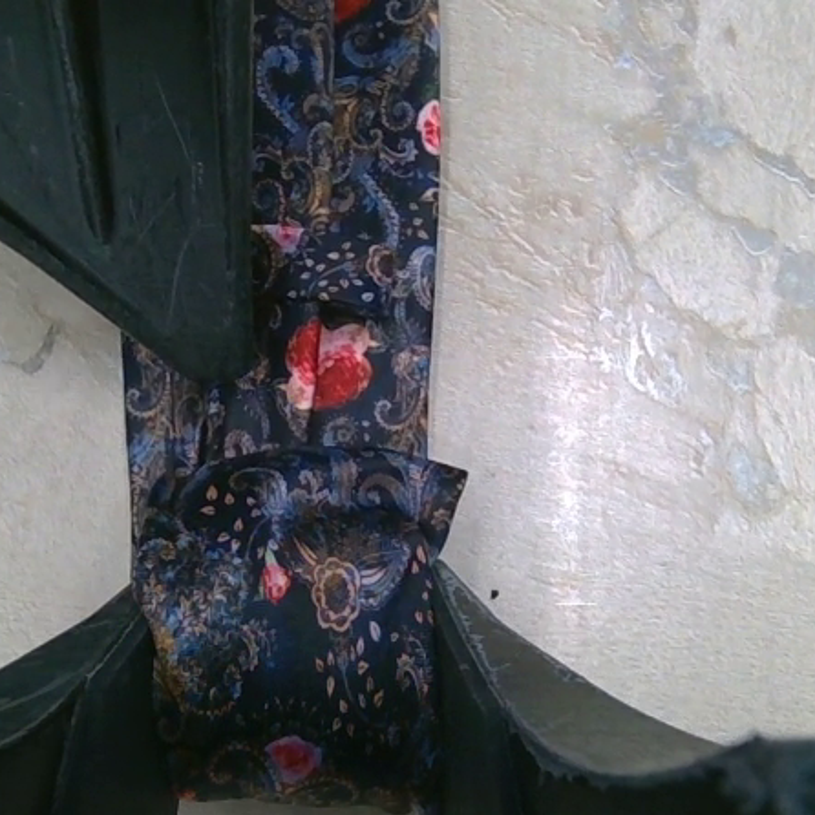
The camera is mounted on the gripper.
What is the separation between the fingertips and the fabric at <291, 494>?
The straight-line distance between the gripper tips and the fabric at <291, 494> is 23 mm.
